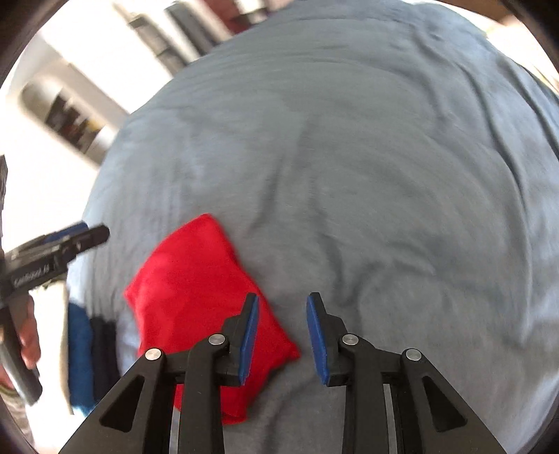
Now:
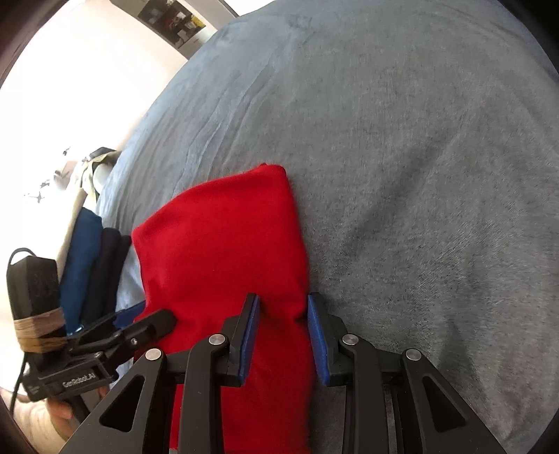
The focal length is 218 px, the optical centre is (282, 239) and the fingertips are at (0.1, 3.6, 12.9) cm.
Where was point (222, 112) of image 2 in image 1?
[159, 200]
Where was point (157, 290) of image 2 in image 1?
[149, 323]
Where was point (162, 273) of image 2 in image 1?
[153, 308]
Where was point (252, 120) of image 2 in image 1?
[182, 198]
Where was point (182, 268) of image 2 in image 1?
[167, 298]
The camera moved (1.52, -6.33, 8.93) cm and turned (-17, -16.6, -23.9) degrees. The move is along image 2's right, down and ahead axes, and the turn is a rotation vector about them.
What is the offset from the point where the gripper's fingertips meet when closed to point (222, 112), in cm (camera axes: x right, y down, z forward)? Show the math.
Same point in image 1: (159, 200)
Lens distortion: too large to triangulate
Depth by eye ~ 18.9 cm
Right of the camera ~ -6.1 cm
Down from the camera ~ -12.9 cm
From the fingertips = (right, down, depth) - fingertips = (-6.1, -12.9, 18.9) - (0.1, 3.6, 12.9) = (-6.2, -16.5, 6.0) cm
If I closed now, would that point be between the fingertips? no
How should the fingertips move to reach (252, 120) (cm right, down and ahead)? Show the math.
Same point in image 1: (182, 198)
Lens distortion: too large to triangulate
Depth by eye ~ 15.4 cm
Right of the camera ~ -2.4 cm
Down from the camera ~ -9.5 cm
From the fingertips = (right, down, depth) - fingertips = (-2.4, -9.5, 15.4) - (0.1, 3.6, 12.9) = (-2.5, -13.1, 2.5) cm
If I closed now, would that point be between the fingertips? no
